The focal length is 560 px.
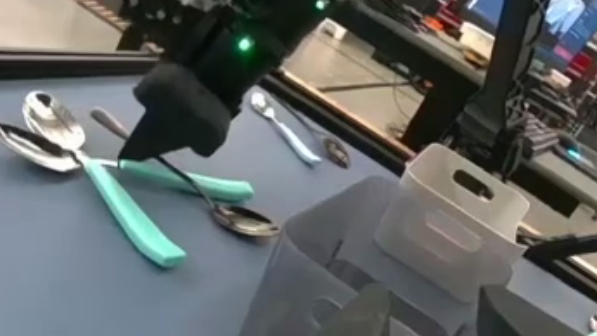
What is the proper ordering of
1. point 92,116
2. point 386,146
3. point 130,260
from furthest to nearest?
point 386,146
point 92,116
point 130,260

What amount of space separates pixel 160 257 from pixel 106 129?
0.18 meters

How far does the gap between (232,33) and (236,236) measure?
150 millimetres

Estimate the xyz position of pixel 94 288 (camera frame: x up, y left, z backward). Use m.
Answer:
(-0.068, 0.113, -0.331)

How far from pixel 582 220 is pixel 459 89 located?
361 mm

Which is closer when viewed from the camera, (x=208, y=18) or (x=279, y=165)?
(x=208, y=18)

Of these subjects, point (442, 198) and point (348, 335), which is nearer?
point (348, 335)

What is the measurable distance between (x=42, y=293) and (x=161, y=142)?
15.8cm

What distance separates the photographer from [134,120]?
54.2 cm

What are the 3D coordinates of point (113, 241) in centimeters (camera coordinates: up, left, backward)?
(-4.8, 11.6, -37.5)

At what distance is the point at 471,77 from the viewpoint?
1.08 m

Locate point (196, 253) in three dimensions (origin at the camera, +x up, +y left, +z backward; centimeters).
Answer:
(-6.0, 6.9, -40.2)

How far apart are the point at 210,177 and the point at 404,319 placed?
0.21 m

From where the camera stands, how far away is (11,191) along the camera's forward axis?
377 millimetres

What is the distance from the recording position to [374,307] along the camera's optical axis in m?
0.09

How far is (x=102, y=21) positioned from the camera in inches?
136.77

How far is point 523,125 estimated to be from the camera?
2.259ft

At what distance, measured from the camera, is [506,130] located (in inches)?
26.75

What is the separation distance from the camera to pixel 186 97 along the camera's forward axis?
0.36 metres

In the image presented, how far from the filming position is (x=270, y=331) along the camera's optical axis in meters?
0.32

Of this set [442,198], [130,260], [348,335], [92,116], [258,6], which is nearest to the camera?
[348,335]

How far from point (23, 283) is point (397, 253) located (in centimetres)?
27.6

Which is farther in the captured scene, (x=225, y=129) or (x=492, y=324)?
(x=225, y=129)
